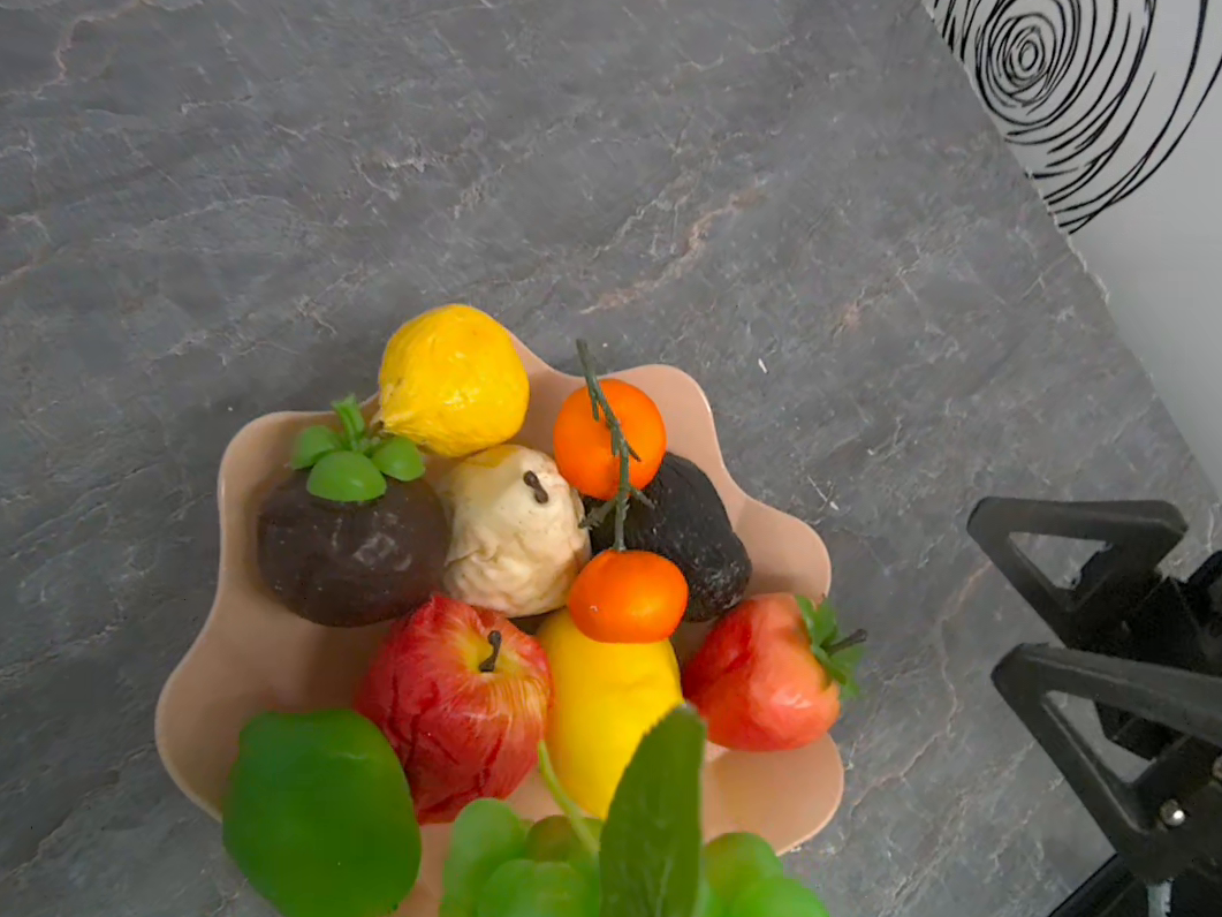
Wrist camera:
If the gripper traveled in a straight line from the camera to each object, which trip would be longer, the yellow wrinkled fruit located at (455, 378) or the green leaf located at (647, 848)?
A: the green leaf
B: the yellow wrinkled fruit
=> B
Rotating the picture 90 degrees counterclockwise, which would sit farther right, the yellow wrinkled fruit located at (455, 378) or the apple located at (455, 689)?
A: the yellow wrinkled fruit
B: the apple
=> B
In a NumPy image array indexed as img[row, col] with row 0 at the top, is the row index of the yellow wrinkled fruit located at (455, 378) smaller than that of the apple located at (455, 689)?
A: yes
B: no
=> A
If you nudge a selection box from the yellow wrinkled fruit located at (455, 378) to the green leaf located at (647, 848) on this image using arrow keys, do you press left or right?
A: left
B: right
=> B
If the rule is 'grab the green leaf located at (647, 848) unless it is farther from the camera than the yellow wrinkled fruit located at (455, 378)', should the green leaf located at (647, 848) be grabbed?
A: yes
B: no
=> A
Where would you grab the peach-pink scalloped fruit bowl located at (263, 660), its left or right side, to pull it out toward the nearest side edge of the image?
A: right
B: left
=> B
